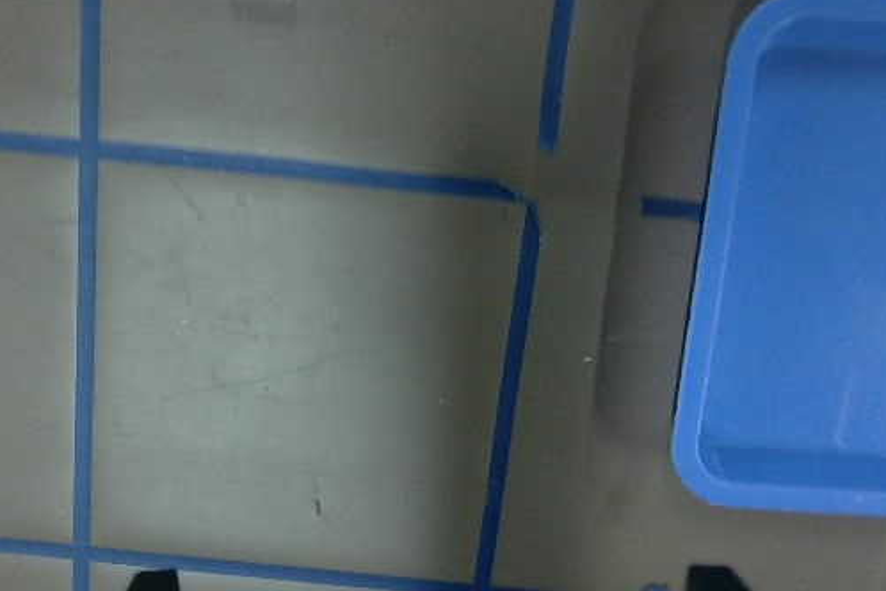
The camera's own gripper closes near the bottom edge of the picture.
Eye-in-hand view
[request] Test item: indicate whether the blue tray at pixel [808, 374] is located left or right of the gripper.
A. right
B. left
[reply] A. right
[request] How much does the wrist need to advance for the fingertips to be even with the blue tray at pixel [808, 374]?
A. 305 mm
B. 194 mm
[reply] A. 305 mm
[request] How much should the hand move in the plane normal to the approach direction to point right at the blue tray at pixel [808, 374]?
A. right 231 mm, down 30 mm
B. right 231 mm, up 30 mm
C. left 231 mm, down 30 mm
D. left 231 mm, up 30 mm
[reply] A. right 231 mm, down 30 mm
